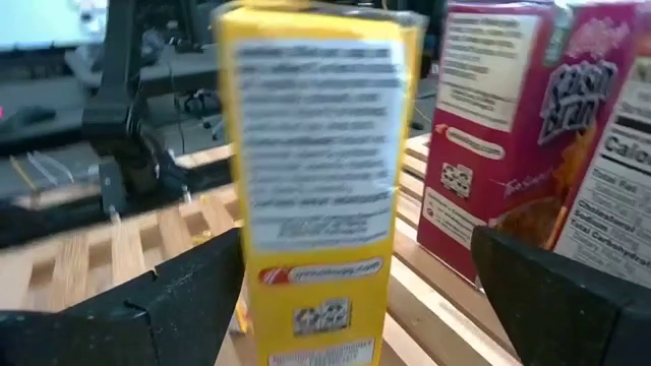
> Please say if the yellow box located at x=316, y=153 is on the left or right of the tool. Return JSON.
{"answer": "left"}
